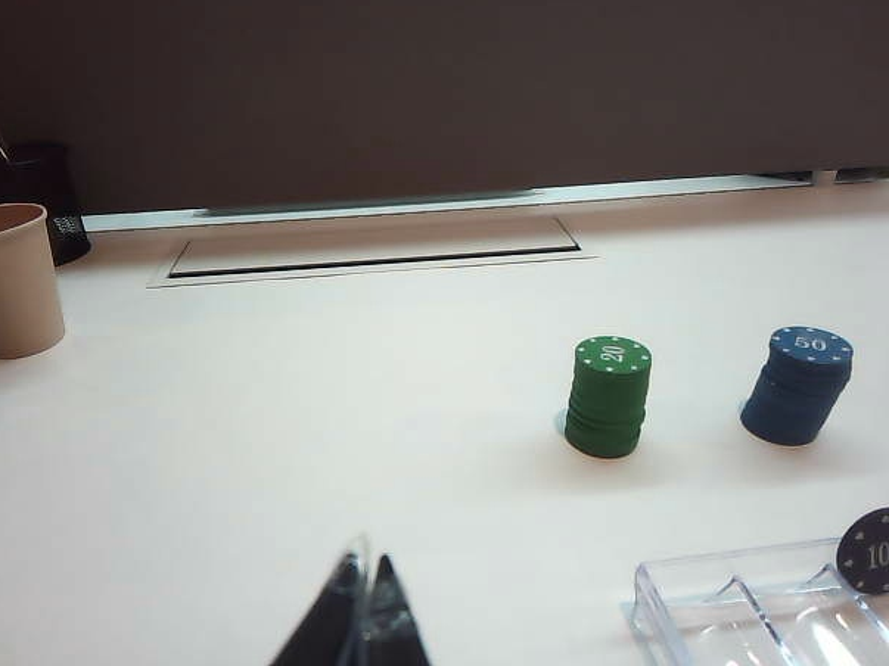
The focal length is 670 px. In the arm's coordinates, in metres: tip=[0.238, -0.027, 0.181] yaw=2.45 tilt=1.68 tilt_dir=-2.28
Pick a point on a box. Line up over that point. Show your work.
Box: pixel (714, 615)
Spot straight below the gripper: below the image
Error right in the image ≈ 0.109 m
Error up in the image ≈ 0.127 m
Image right, in the arm's axes = (cos(yaw), sin(yaw)) = (cos(2.45), sin(2.45)) = (-0.770, 0.638)
Image up, in the arm's axes = (-sin(yaw), cos(yaw)) = (-0.638, -0.770)
Move = error right × image right + error up × image up = 0.109 × (-0.770, 0.638) + 0.127 × (-0.638, -0.770) = (-0.165, -0.028) m
New position = tip + move = (0.238, -0.027) + (-0.165, -0.028) = (0.073, -0.055) m
Length of the move = √((-0.165)² + (-0.028)²) = 0.167 m
Lined up already (within 0.02 m)? 0.167 ≥ 0.02, so no
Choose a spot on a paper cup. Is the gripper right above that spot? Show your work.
Paper cup: pixel (5, 277)
Spot straight below the gripper: below the image
Error right in the image ≈ -0.274 m
Error up in the image ≈ 0.339 m
Image right, in the arm's axes = (cos(yaw), sin(yaw)) = (cos(2.45), sin(2.45)) = (-0.770, 0.638)
Image up, in the arm's axes = (-sin(yaw), cos(yaw)) = (-0.638, -0.770)
Move = error right × image right + error up × image up = -0.274 × (-0.770, 0.638) + 0.339 × (-0.638, -0.770) = (-0.005, -0.436) m
New position = tip + move = (0.238, -0.027) + (-0.005, -0.436) = (0.233, -0.463) m
Length of the move = √((-0.005)² + (-0.436)²) = 0.436 m
Lined up (within 0.02 m)? 0.436 ≥ 0.02, so no
